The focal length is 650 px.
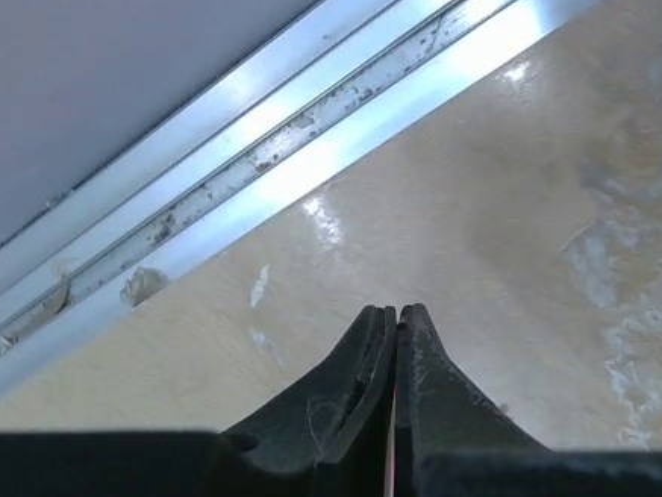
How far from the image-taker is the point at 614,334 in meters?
0.174

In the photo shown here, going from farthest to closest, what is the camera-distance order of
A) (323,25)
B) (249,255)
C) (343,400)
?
(249,255), (323,25), (343,400)

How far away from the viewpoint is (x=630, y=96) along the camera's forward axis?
0.154 meters

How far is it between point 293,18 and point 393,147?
0.046m

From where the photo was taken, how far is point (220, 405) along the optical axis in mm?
226

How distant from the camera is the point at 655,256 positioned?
0.164 m

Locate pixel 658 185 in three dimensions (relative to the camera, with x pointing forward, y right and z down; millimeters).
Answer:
(158, 85, -16)

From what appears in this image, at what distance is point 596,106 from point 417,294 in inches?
2.88

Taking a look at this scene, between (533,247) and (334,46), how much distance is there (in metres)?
0.079

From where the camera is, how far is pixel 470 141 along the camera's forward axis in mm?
172

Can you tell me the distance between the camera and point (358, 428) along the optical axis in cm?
7.8

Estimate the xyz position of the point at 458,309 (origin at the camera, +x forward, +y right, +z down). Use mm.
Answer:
(188, 37, 18)

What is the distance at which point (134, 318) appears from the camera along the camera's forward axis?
228 mm

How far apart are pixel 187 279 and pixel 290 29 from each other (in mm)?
85

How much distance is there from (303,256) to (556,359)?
80mm

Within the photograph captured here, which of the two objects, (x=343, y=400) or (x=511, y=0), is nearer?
(x=343, y=400)

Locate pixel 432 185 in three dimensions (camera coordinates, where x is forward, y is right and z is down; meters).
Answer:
(0.179, 0.029, -0.018)

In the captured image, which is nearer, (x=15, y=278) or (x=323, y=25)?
(x=323, y=25)

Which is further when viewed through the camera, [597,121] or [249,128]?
[249,128]

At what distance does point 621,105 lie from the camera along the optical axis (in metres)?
0.156

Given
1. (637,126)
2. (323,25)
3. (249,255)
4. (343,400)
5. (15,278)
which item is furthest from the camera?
(15,278)

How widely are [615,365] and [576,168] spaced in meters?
0.058

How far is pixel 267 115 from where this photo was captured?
7.53 inches
